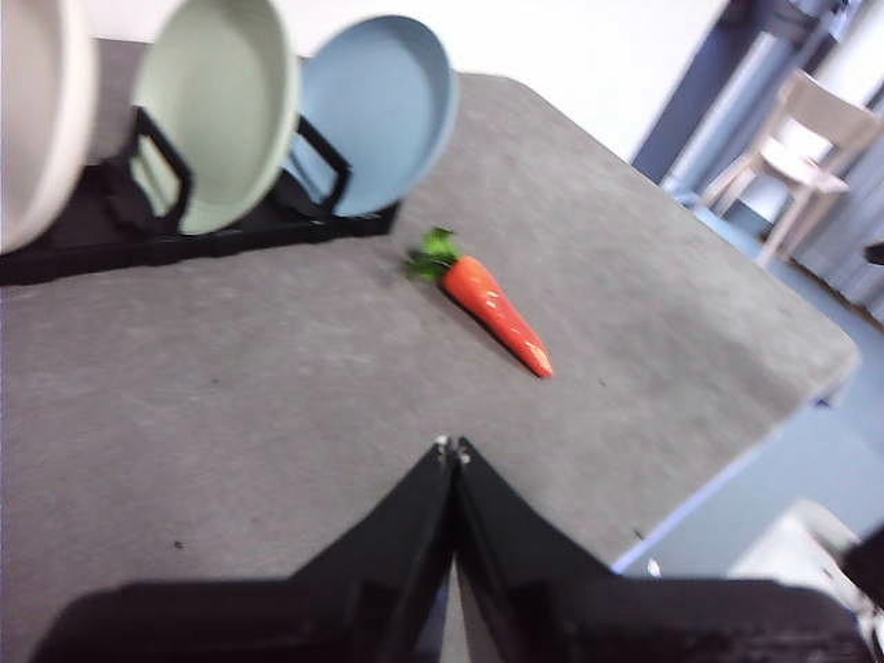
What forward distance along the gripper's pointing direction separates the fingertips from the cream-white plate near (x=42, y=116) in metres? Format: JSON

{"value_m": 0.306}

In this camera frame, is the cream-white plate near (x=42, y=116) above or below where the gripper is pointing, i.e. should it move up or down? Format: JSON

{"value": "up"}

